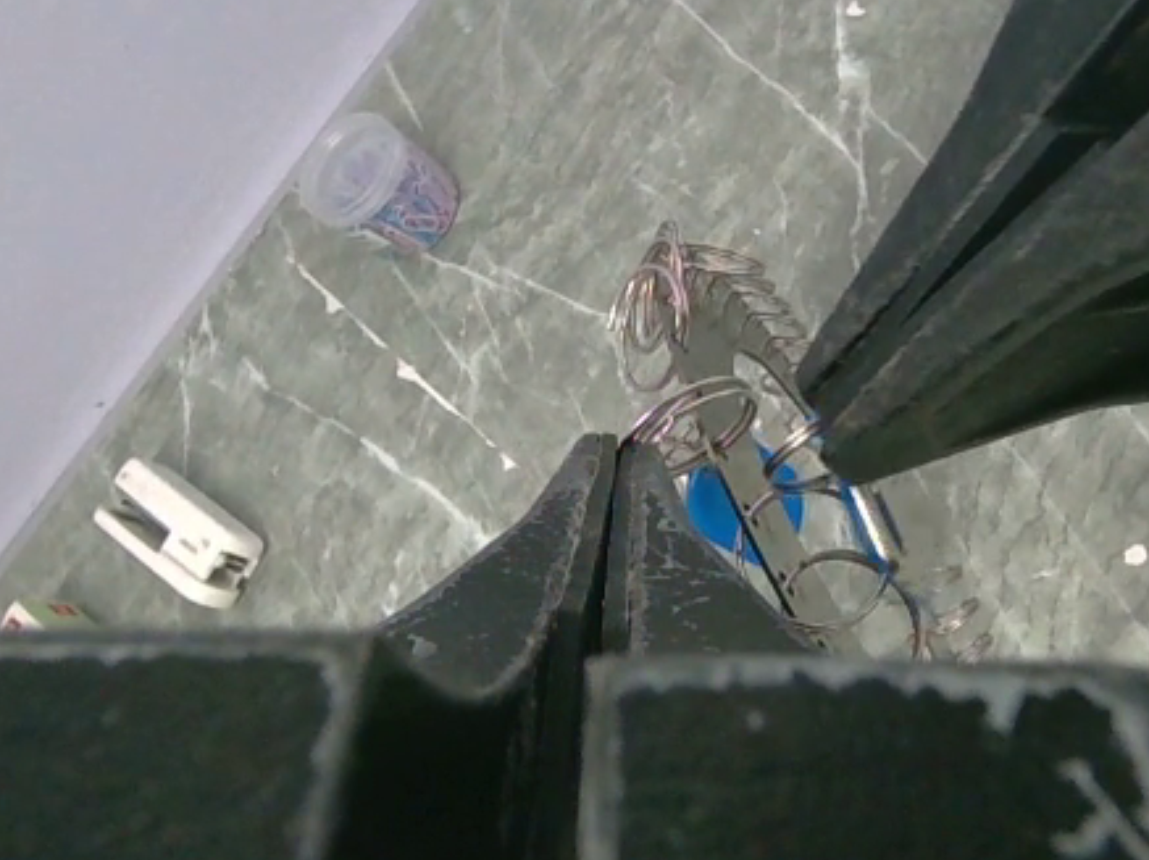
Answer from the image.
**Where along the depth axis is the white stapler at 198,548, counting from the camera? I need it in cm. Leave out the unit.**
49.3

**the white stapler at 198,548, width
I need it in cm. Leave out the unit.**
4.1

